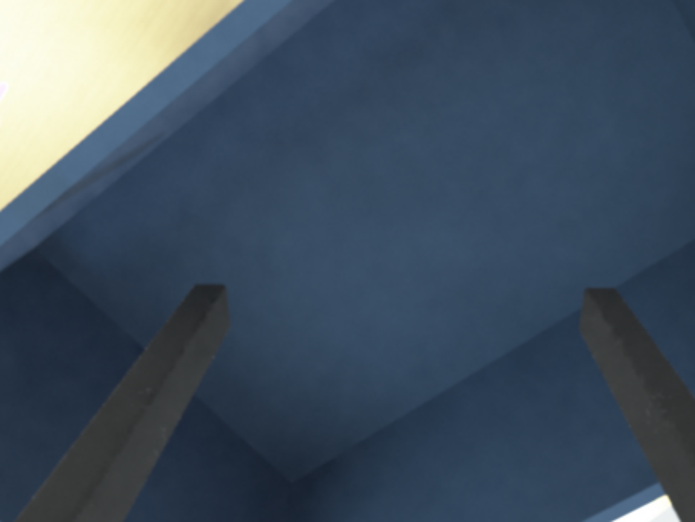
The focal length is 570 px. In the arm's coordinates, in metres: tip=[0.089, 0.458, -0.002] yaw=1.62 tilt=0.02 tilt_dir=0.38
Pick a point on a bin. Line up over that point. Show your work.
Bin: pixel (456, 219)
Going straight down, the gripper lands at: (405, 228)
Error right in the image ≈ 0.016 m
Error up in the image ≈ 0.003 m
Image right, in the arm's axes = (cos(yaw), sin(yaw)) = (cos(1.62), sin(1.62)) = (-0.049, 0.999)
Image up, in the arm's axes = (-sin(yaw), cos(yaw)) = (-0.999, -0.049)
Move = error right × image right + error up × image up = 0.016 × (-0.049, 0.999) + 0.003 × (-0.999, -0.049) = (-0.004, 0.016) m
Target = tip + move = (0.089, 0.458) + (-0.004, 0.016) = (0.085, 0.474) m
Length of the move = √((-0.004)² + 0.016²) = 0.016 m
Lined up to begin with (within 0.02 m)? 0.016 < 0.02, so yes
